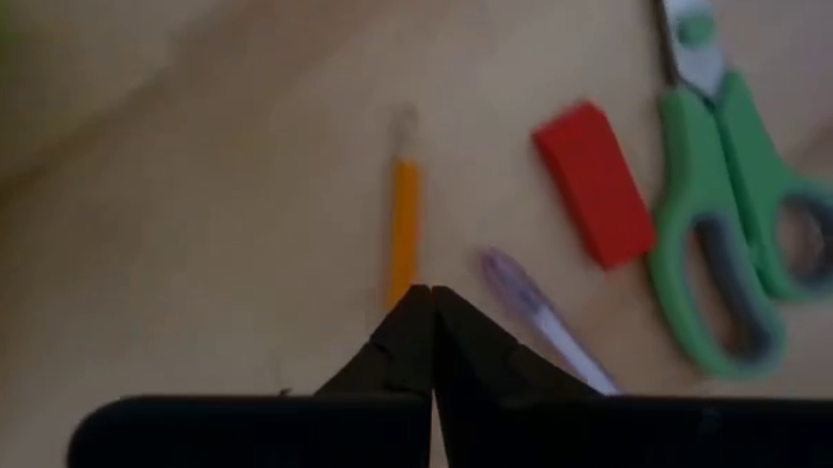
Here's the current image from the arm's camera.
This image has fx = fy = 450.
which direction does the red eraser at (594,183) have to move sideways to be centered in the pic?
Options: left | right
left
left or right: which way does the orange pencil at (404,229) go to reach the red eraser at (594,183)?
Options: right | left
right
Can you tell me whether moving the gripper 1 cm forward would bring its fingertips beyond the orange pencil at (404,229)?
Options: No | Yes
No
gripper needs to close in on the red eraser at (594,183) — up or down in the frame?
Options: up | down
up
